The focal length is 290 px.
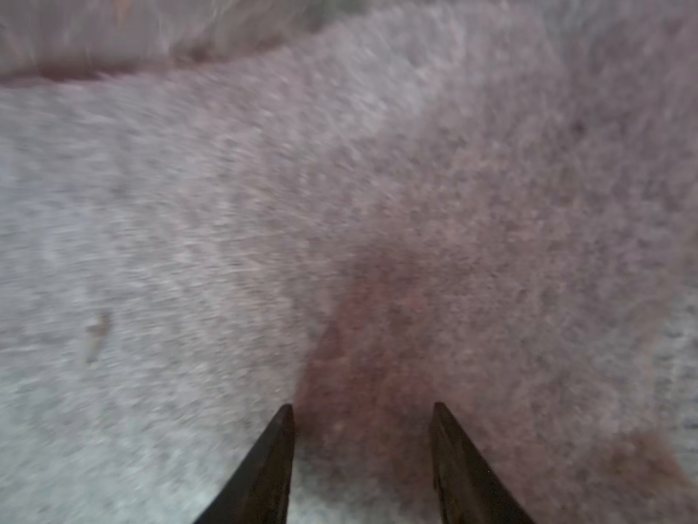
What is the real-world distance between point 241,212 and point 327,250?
3.8 cm

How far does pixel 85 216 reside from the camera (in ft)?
0.42

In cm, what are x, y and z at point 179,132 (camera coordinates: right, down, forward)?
(-7.0, -5.0, 12.4)

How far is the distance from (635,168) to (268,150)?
142 mm

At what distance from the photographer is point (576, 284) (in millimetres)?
112

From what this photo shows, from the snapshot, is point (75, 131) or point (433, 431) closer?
point (433, 431)

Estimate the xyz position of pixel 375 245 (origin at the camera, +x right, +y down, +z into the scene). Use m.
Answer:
(0.011, -0.007, 0.119)

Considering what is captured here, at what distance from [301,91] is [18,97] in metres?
0.13

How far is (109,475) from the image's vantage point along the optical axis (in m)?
0.12

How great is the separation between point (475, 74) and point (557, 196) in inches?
2.15

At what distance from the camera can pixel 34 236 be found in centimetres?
13.0

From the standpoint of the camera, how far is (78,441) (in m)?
0.12

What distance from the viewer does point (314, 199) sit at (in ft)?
0.39

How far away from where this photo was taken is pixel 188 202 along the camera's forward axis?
123 mm

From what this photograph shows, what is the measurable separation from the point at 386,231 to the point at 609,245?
8.6 cm

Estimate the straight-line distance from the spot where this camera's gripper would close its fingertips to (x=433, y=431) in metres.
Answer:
0.02

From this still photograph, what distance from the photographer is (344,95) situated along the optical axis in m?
0.12

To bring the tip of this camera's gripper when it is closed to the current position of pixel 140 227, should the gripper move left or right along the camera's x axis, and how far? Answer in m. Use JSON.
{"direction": "left", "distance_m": 0.090}

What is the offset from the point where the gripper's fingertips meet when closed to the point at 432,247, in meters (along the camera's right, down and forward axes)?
(0.030, -0.055, 0.021)

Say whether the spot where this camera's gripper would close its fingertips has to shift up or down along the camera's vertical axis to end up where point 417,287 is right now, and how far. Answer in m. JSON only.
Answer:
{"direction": "up", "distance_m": 0.040}

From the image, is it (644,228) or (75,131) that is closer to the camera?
(644,228)

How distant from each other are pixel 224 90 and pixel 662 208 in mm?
177

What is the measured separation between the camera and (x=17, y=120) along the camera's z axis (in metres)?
0.13

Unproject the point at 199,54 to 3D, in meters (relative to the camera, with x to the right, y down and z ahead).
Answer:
(-0.062, -0.080, 0.123)

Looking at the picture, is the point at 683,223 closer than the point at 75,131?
Yes
